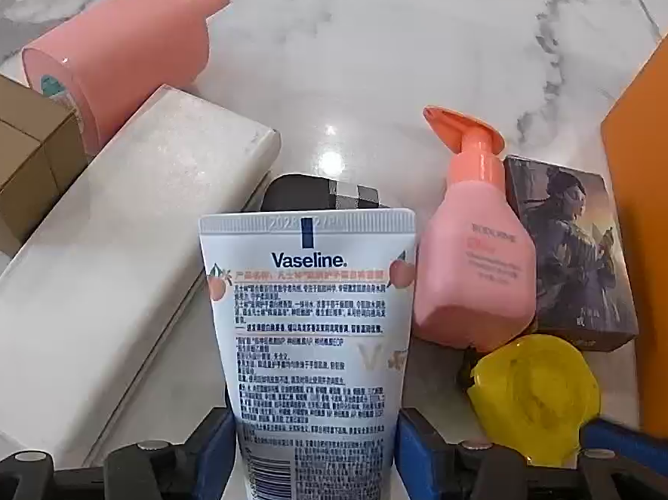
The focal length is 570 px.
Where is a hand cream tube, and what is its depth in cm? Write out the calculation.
Location: (315, 359)
Endpoints: (227, 398), (402, 389)
Span in pixels = √((402 − 227)² + (398 − 389)²) = 175 px
Real span ≈ 4.4 cm
Depth = focal length × real span / span in pixels = 570 × 4.4 / 175 = 14.3 cm
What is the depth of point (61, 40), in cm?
19.5
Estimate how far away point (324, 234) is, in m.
0.134
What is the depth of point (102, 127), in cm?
20.9
